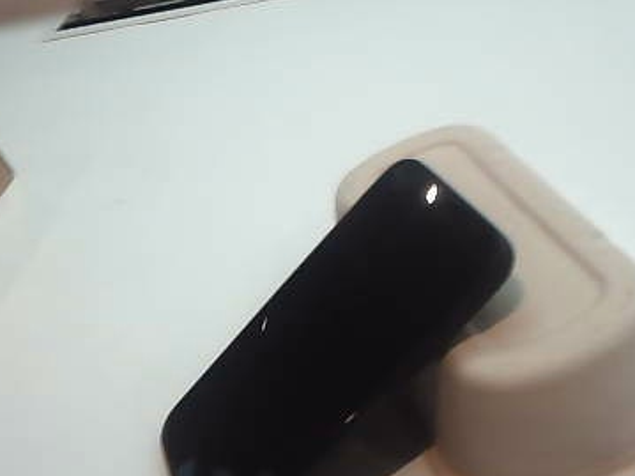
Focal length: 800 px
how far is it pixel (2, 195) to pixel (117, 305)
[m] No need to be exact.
~0.19 m

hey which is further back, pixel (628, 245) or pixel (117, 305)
Pixel (117, 305)

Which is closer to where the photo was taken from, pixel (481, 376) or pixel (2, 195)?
Pixel (481, 376)

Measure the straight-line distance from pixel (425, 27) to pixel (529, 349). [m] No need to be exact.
~0.35 m

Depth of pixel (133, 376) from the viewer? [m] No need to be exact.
~0.40 m

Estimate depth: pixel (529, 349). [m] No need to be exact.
~0.27 m

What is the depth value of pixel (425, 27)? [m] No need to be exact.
~0.57 m

